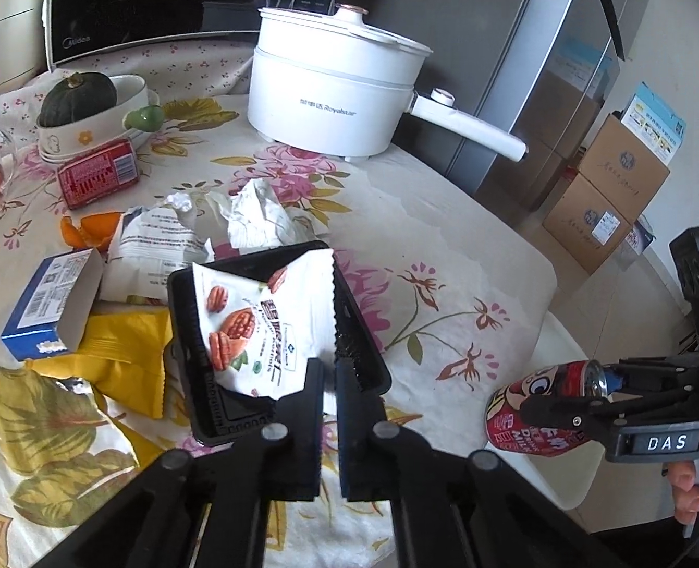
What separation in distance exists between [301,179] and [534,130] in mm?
483

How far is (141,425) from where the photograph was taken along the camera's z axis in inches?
5.89

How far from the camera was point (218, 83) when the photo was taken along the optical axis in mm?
445

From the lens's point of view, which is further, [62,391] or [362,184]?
[362,184]

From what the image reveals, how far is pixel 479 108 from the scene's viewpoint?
0.47 m

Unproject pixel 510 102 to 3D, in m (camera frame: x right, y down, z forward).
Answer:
(0.271, -0.298, 0.419)

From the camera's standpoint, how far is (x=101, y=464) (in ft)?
0.40

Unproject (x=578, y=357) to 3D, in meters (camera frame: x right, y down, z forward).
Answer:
(0.341, 0.106, 0.375)

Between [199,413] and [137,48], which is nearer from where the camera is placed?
[199,413]

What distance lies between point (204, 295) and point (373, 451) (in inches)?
5.10

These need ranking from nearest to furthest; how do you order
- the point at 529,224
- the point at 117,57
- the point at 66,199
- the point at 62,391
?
the point at 62,391 → the point at 66,199 → the point at 117,57 → the point at 529,224

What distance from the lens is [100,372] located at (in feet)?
0.47

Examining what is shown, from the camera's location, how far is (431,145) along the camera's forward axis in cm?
57.6

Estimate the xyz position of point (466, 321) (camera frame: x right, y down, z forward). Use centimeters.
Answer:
(10.5, 3.3, 27.2)

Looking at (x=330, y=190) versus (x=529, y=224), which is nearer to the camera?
(x=330, y=190)

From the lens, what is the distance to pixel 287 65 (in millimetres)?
295

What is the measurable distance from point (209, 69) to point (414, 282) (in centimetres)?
47.5

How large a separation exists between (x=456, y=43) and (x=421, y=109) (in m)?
0.21

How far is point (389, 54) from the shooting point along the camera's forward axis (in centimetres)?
28.4

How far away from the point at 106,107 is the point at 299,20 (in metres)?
0.23

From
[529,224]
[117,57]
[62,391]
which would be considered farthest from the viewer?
[529,224]

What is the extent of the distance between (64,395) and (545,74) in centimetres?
69.2

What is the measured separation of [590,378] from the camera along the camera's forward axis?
148 millimetres
